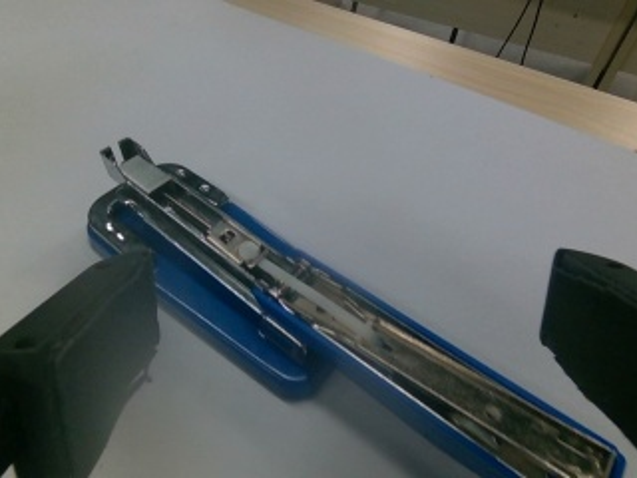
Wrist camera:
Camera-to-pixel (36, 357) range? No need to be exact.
approx. 55 millimetres
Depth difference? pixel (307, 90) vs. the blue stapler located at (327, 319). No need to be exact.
approx. 150 millimetres
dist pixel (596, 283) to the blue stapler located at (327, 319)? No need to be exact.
approx. 80 millimetres
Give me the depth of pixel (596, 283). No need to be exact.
approx. 81 millimetres
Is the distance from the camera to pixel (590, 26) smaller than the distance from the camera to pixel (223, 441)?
no
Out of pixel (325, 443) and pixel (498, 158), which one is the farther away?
pixel (498, 158)
